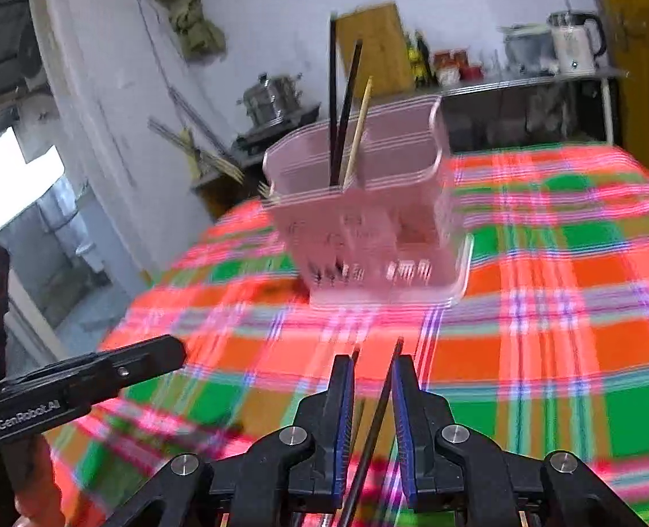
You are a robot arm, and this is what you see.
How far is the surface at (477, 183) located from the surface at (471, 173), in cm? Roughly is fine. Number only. 5
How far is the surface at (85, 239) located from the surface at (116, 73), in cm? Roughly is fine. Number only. 179
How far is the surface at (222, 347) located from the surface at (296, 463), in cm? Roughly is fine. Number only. 27
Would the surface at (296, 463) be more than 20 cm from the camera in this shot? No.
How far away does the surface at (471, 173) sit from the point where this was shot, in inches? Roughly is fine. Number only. 18
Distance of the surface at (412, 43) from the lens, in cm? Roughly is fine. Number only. 134
